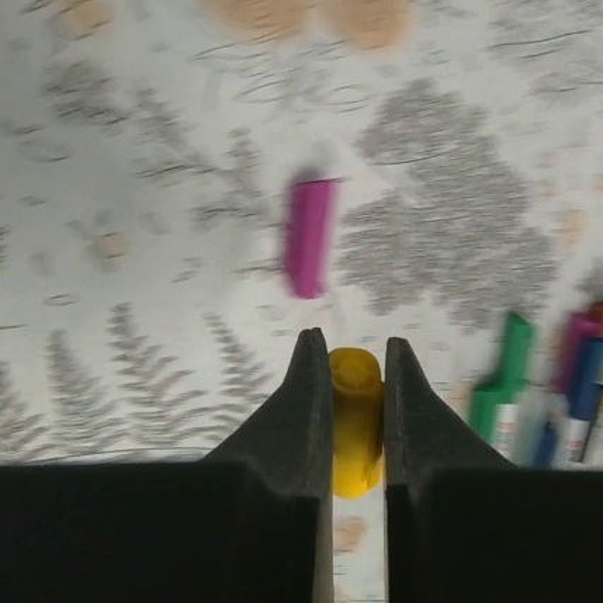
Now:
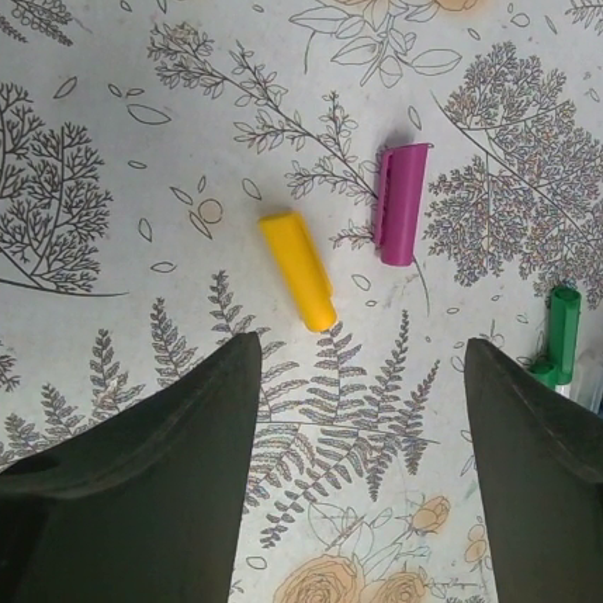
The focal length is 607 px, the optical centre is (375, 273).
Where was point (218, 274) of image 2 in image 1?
[120, 306]
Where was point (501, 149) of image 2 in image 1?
[417, 183]
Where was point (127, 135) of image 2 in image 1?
[20, 172]
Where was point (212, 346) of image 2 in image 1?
[115, 376]
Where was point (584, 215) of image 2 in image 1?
[505, 246]
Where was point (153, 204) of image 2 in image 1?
[49, 239]
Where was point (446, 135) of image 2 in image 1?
[359, 170]
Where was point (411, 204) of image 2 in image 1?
[322, 237]
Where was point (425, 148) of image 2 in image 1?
[336, 182]
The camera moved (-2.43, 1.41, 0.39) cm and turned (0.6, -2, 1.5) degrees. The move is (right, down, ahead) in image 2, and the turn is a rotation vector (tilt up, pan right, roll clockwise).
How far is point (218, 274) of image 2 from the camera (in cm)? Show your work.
In image 1: (120, 306)
Lens distortion: small
With the camera's turn undone = (120, 306) rotated by (-0.6, 2, -1.5) degrees = (145, 318)
Parallax in x = 145 - 218 = -73 px
Pixels from centre = 145 - 375 = -230 px
Depth = (focal length · move right - pixels from centre · move ahead) / parallax = (607 · (-2.43) - (-230) · 0.39) / (-73) = (-1475.01 - (-89.7)) / (-73) = -1385.31 / (-73) = 19.0 cm
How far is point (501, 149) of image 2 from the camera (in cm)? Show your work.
In image 1: (417, 183)
Lens distortion: small
With the camera's turn undone = (417, 183) rotated by (-0.6, 2, -1.5) degrees = (436, 188)
Parallax in x = 436 - 501 = -65 px
Pixels from centre = 436 - 375 = 61 px
Depth = (focal length · move right - pixels from centre · move ahead) / parallax = (607 · (-2.43) - 61 · 0.39) / (-65) = (-1475.01 - 23.79) / (-65) = -1498.8 / (-65) = 23.1 cm
